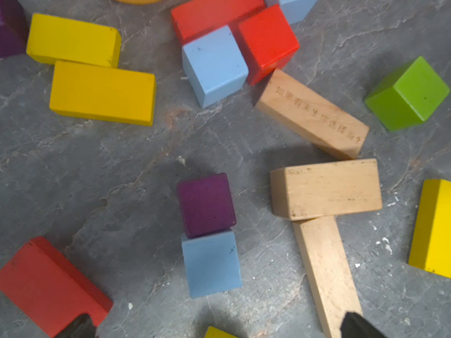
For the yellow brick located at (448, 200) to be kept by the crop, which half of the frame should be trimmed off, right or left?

left

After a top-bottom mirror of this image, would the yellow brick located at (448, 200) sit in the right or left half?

right

